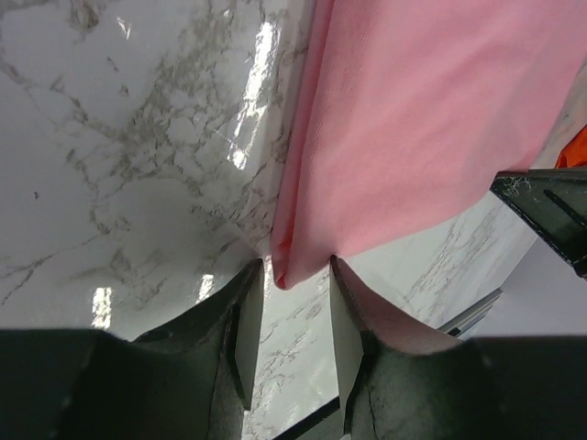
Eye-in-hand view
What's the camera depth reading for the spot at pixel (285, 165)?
5.0 inches
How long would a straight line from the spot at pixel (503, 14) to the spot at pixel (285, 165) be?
4.3 inches
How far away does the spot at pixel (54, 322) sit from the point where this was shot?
4.1 inches
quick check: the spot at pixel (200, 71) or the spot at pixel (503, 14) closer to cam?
the spot at pixel (200, 71)
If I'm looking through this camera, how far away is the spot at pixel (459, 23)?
5.1 inches
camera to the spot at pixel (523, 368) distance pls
1.2 inches
